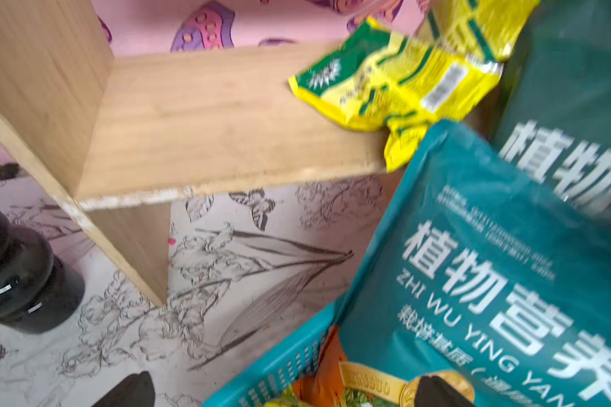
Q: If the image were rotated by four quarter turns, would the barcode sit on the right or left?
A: Right.
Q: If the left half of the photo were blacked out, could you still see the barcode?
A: Yes.
